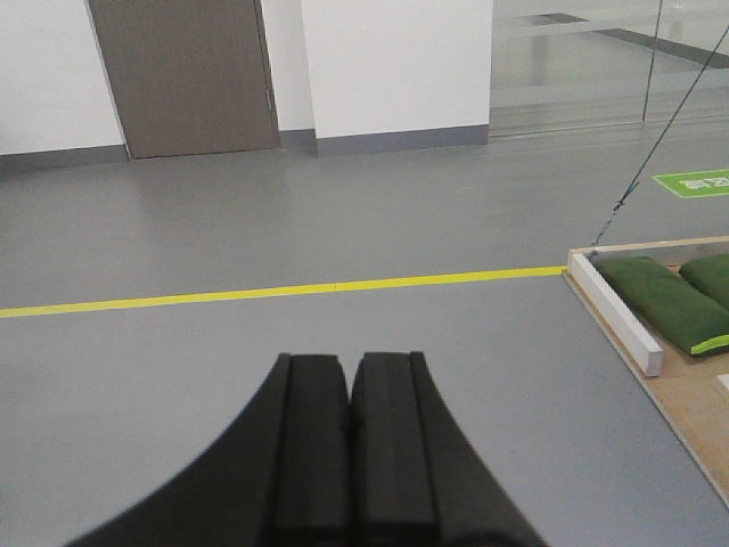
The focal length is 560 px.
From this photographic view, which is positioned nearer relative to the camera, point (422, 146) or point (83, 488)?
point (83, 488)

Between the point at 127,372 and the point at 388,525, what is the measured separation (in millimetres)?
1626

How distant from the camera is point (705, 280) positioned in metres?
1.571

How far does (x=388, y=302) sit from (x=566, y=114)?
1.937 m

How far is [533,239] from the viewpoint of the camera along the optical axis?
6.675ft

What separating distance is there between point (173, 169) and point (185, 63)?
22.92 inches

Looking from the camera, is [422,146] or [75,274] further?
[422,146]

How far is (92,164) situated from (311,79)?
143.8 cm

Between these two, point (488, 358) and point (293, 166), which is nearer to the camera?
point (488, 358)

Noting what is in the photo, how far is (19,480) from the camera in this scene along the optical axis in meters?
1.242

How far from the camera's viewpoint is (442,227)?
219.4 cm

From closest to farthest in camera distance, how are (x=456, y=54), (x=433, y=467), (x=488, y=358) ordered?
(x=433, y=467) < (x=488, y=358) < (x=456, y=54)

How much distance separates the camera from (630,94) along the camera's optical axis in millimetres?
3047

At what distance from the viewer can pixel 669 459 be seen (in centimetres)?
114.4

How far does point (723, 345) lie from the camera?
1.365 m

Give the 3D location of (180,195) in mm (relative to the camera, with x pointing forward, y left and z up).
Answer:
(2755, 850, 262)

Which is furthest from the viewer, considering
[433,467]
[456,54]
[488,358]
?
[456,54]

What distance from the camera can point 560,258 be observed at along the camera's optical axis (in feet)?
6.239

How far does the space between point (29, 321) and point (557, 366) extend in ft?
5.324

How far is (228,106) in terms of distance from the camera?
3.193 m

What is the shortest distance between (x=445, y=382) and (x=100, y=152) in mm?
2729

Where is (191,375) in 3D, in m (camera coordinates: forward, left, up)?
(1.508, 0.434, -0.341)

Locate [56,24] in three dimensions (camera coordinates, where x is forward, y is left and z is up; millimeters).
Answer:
(2989, 1581, 1194)
